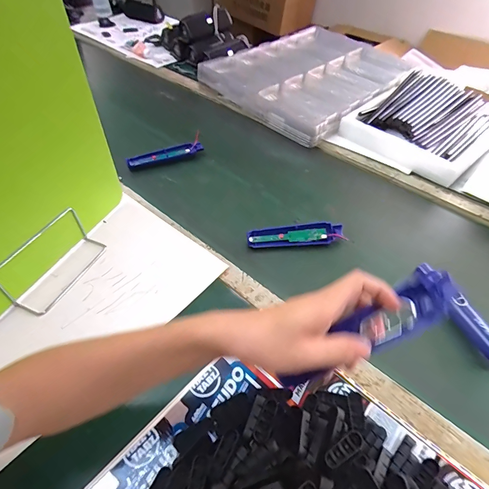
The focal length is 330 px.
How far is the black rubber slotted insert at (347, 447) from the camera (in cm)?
33.3
